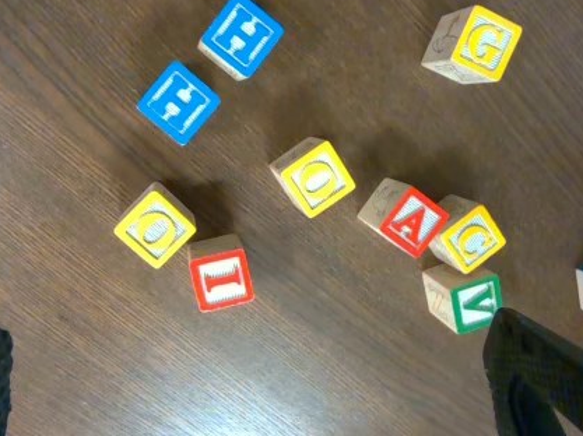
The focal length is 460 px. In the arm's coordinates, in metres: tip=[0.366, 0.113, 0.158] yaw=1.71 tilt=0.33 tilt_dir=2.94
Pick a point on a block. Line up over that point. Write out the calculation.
Block: pixel (157, 225)
Where the gripper would land: (198, 203)
Error right in the picture ≈ -0.022 m
Error up in the picture ≈ -0.006 m
Picture right, in the arm's axes = (cos(yaw), sin(yaw)) = (cos(1.71), sin(1.71)) = (-0.139, 0.990)
Picture up, in the arm's axes = (-sin(yaw), cos(yaw)) = (-0.990, -0.139)
Move = error right · picture right + error up · picture up = -0.022 · (-0.139, 0.990) + (-0.006) · (-0.990, -0.139) = (0.009, -0.021) m
New position = tip + move = (0.366, 0.113) + (0.009, -0.021) = (0.375, 0.092) m
Distance to move = √(0.009² + (-0.021)²) = 0.023 m
Lined up before moving (within 0.02 m)? 0.023 ≥ 0.02, so no
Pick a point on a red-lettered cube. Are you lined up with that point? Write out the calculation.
Red-lettered cube: pixel (220, 266)
Where the gripper would land: (198, 203)
Error right in the picture ≈ 0.010 m
Error up in the picture ≈ -0.029 m
Picture right, in the arm's axes = (cos(yaw), sin(yaw)) = (cos(1.71), sin(1.71)) = (-0.139, 0.990)
Picture up, in the arm's axes = (-sin(yaw), cos(yaw)) = (-0.990, -0.139)
Move = error right · picture right + error up · picture up = 0.010 · (-0.139, 0.990) + (-0.029) · (-0.990, -0.139) = (0.027, 0.014) m
New position = tip + move = (0.366, 0.113) + (0.027, 0.014) = (0.393, 0.127) m
Distance to move = √(0.027² + 0.014²) = 0.030 m
Lined up (within 0.02 m)? 0.030 ≥ 0.02, so no
